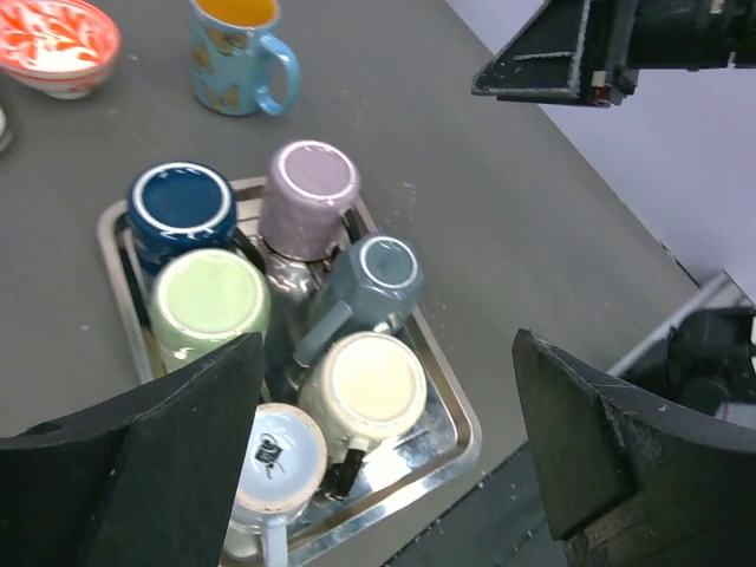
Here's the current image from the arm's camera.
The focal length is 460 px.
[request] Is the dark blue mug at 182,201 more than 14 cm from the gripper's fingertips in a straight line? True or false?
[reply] True
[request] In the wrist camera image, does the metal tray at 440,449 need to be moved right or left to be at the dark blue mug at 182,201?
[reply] left
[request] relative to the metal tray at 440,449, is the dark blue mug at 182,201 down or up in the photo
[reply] up
